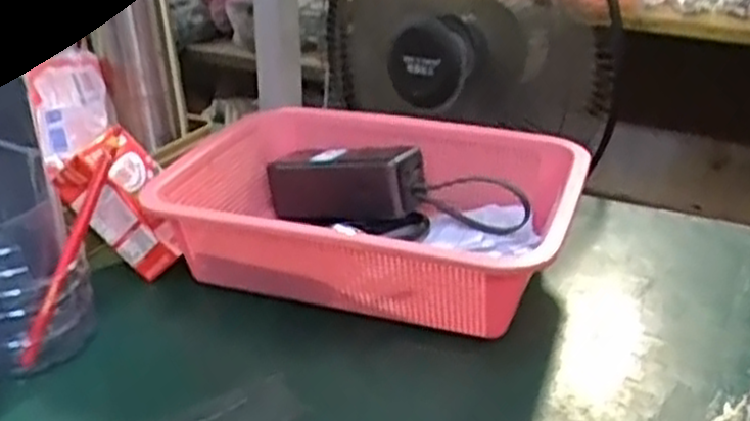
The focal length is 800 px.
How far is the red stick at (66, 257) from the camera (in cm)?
53.2
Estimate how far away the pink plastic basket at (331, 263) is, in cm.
62.7
